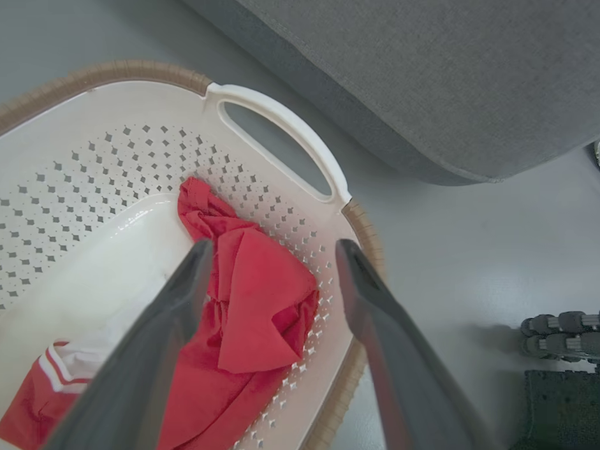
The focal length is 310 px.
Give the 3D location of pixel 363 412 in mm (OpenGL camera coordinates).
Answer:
(70, -204, -329)

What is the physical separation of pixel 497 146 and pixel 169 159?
28.3 cm

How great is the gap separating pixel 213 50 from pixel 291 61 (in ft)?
0.483

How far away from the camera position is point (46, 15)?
1.068 ft

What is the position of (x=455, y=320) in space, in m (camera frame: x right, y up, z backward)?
(0.201, -0.125, -0.408)

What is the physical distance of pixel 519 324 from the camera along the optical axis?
445 mm

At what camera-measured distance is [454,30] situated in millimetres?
230

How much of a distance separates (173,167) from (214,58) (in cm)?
19.8

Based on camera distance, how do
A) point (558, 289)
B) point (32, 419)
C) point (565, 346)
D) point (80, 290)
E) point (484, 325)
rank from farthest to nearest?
point (558, 289) > point (484, 325) > point (565, 346) > point (80, 290) > point (32, 419)

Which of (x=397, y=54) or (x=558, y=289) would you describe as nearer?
(x=397, y=54)

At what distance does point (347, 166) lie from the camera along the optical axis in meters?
0.424

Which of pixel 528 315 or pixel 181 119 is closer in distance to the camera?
pixel 181 119

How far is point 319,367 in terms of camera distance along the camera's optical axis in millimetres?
198

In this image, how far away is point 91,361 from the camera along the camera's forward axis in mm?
220

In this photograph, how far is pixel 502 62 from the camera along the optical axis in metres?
0.231

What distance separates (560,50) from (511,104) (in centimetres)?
4.3

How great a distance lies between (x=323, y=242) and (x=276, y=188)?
57 millimetres

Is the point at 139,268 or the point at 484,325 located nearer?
the point at 139,268

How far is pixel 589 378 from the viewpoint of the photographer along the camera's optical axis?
30.9 centimetres

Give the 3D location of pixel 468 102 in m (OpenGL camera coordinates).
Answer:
(0.135, 0.098, -0.260)

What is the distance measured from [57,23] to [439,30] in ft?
1.319

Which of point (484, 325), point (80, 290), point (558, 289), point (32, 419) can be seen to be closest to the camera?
point (32, 419)

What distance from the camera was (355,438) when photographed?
0.320 meters
